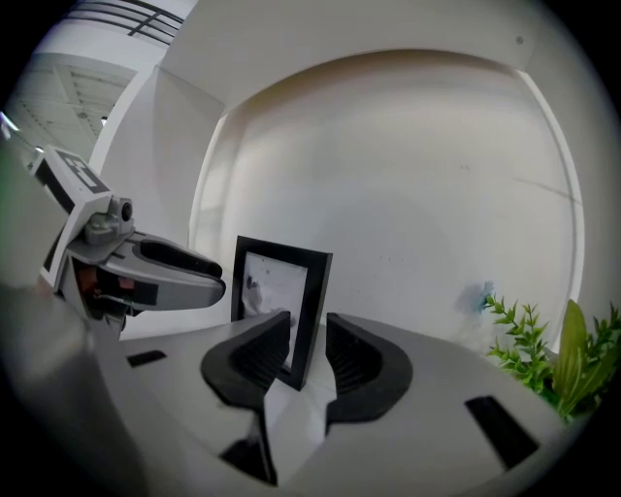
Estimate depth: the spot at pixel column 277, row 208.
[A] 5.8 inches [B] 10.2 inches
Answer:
[B] 10.2 inches
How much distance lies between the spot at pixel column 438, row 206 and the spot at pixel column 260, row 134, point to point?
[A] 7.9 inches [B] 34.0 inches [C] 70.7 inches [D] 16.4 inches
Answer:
[D] 16.4 inches
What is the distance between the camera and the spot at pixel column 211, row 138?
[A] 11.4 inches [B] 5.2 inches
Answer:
[A] 11.4 inches
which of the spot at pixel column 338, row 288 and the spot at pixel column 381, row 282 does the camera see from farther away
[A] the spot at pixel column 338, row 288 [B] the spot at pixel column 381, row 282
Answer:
[A] the spot at pixel column 338, row 288
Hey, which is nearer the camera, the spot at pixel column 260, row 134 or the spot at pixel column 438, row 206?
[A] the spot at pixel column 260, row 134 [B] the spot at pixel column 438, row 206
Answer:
[B] the spot at pixel column 438, row 206
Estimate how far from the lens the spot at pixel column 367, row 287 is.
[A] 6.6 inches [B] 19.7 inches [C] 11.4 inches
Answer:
[A] 6.6 inches
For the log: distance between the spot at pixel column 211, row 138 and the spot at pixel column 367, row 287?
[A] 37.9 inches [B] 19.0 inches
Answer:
[B] 19.0 inches
